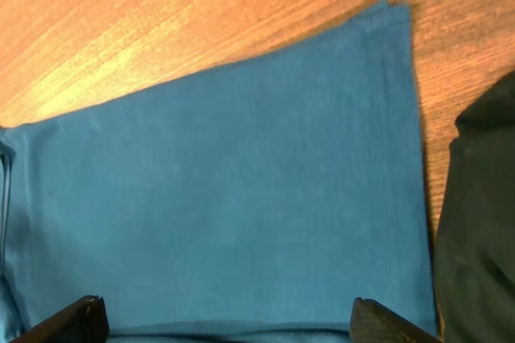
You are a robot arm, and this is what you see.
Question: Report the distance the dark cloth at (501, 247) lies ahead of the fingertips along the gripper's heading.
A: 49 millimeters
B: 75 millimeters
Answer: B

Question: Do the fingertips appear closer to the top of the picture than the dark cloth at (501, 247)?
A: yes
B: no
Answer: B

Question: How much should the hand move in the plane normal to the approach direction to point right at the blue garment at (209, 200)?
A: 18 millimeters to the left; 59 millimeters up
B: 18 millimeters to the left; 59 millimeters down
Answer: B

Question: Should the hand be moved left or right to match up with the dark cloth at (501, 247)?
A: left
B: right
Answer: B

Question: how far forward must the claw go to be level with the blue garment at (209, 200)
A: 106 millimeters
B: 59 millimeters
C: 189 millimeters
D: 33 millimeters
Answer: C

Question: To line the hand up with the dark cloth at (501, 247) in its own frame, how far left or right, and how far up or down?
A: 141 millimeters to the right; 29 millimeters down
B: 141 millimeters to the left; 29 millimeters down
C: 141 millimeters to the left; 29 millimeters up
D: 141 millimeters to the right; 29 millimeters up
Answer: A

